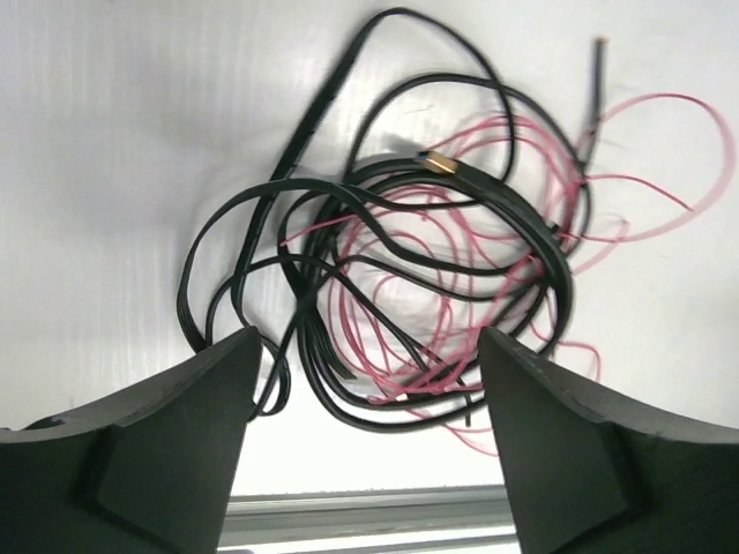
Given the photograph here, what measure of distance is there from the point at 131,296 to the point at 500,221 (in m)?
0.173

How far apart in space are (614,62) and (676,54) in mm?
34

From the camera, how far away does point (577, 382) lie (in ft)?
0.313

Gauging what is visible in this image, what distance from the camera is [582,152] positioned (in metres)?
0.219

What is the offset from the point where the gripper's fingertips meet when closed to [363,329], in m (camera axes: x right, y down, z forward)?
(-0.003, 0.006, 0.078)

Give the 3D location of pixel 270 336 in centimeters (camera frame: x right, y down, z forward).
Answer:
(-4.8, 2.5, 21.6)

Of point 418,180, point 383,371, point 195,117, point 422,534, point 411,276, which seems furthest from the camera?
point 422,534

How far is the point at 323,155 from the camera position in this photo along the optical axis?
0.189 m

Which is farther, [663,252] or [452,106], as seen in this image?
[663,252]

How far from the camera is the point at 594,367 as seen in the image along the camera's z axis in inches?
11.13

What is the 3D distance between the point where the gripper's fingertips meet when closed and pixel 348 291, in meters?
0.068

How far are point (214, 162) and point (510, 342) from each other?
13.2cm

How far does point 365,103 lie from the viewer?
185mm

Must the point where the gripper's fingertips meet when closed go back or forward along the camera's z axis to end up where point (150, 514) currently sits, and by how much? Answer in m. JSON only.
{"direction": "back", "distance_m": 0.072}

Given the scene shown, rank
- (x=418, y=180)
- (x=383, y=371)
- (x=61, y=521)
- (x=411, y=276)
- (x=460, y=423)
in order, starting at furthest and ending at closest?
(x=460, y=423) > (x=383, y=371) > (x=411, y=276) > (x=418, y=180) > (x=61, y=521)

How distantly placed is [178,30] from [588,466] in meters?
0.180

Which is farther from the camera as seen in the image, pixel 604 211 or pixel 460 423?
pixel 460 423

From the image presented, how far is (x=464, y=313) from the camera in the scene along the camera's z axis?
0.785ft

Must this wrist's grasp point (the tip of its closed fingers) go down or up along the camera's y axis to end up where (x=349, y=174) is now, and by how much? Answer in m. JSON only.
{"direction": "up", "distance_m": 0.063}

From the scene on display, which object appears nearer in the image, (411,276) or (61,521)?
(61,521)

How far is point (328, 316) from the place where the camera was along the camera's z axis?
0.217 metres

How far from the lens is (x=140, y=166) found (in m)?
0.173

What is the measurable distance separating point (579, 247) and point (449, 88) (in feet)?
0.366

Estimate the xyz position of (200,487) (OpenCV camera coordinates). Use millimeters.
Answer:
(-38, 45, 99)

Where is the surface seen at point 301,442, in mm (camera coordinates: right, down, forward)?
(-38, 87, 248)

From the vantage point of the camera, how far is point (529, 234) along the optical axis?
0.693 ft
